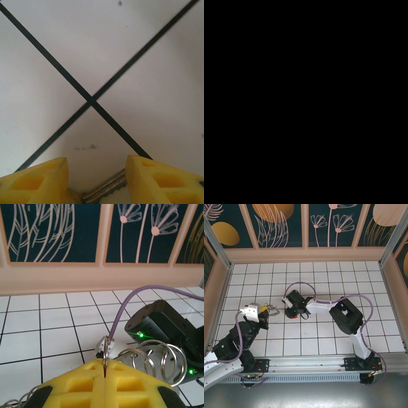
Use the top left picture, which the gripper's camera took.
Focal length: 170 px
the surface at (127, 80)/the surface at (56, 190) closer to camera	The surface at (56, 190).
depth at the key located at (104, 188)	9.5 centimetres.
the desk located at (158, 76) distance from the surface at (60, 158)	7.1 centimetres.
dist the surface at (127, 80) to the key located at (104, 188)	6.4 centimetres.
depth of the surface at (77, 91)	10.2 centimetres.
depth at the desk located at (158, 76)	9.9 centimetres.
